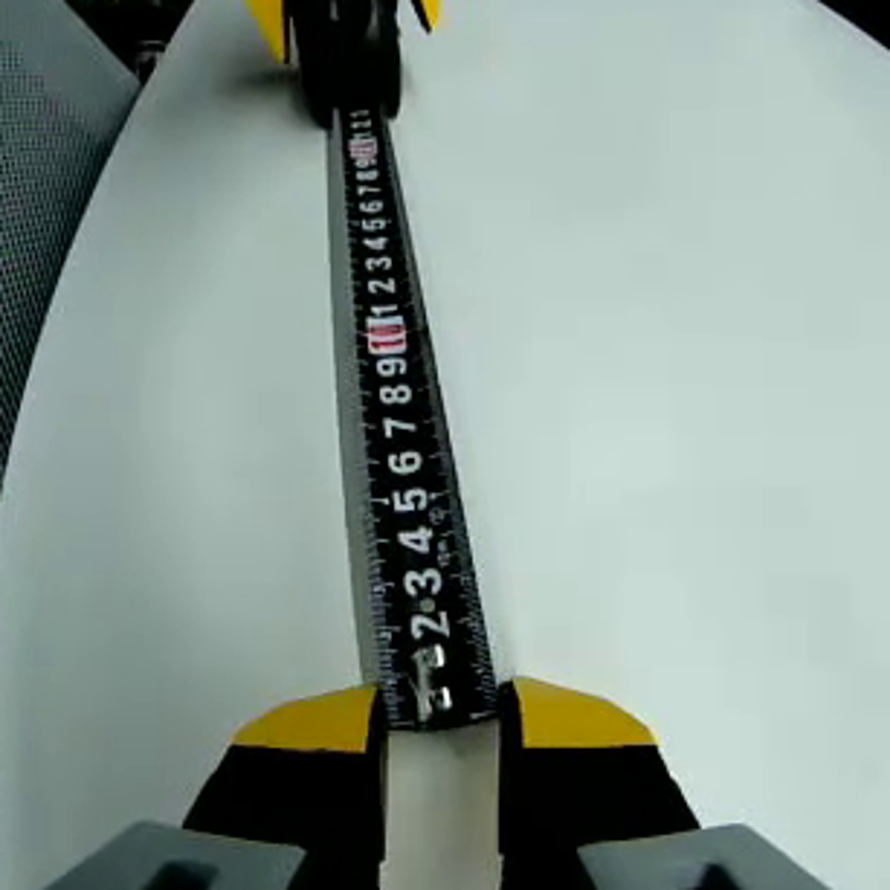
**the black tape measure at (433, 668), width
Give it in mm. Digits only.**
26

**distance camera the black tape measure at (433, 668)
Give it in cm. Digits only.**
11.8

